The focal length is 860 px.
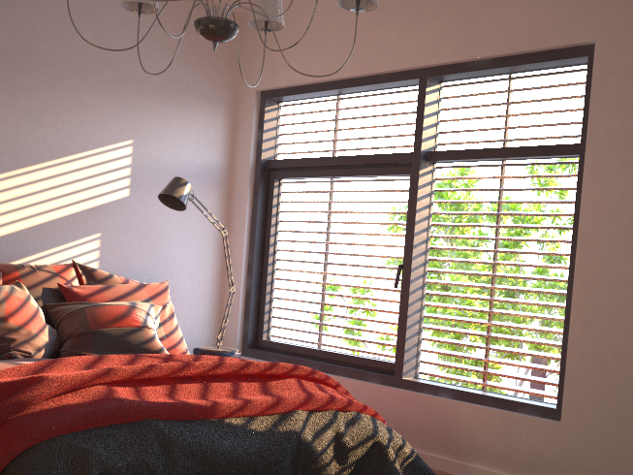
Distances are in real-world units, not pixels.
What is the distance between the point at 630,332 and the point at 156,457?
235 cm

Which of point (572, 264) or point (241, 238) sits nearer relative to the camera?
point (572, 264)

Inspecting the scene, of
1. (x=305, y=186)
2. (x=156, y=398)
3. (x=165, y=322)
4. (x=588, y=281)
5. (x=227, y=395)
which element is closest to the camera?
(x=156, y=398)

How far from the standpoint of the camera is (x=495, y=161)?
4990 millimetres

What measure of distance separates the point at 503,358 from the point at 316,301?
155 centimetres

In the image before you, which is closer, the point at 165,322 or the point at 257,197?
the point at 165,322

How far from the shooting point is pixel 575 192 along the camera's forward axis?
15.2 feet

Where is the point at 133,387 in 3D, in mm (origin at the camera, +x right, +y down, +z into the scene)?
(-774, 632, 3572)

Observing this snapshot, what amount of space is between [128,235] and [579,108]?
2.98 m

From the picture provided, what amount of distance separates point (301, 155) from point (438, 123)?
121cm

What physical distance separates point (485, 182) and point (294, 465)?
2.14m

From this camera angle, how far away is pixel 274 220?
20.7 ft

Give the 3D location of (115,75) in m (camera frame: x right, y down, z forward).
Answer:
(-1.32, -1.06, 5.72)

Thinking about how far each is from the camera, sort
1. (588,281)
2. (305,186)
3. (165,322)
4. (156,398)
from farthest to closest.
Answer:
1. (305,186)
2. (165,322)
3. (588,281)
4. (156,398)

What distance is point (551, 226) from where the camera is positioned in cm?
470

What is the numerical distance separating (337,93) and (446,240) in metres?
1.39

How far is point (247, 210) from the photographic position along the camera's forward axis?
6.29 m

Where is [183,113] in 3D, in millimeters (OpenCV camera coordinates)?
(-936, -865, 6102)

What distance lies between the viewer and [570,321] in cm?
438

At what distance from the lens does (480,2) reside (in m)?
4.95

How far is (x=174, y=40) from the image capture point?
604 cm

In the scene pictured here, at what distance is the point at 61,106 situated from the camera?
5451 mm
